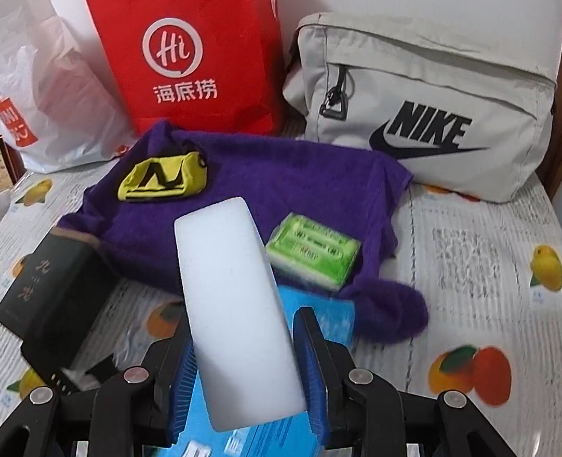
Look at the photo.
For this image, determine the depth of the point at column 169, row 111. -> 41.6 cm.
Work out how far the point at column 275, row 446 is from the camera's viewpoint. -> 14.4 cm.
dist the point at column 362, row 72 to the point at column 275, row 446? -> 34.5 cm.
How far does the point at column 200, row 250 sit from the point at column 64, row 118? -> 41.8 cm.
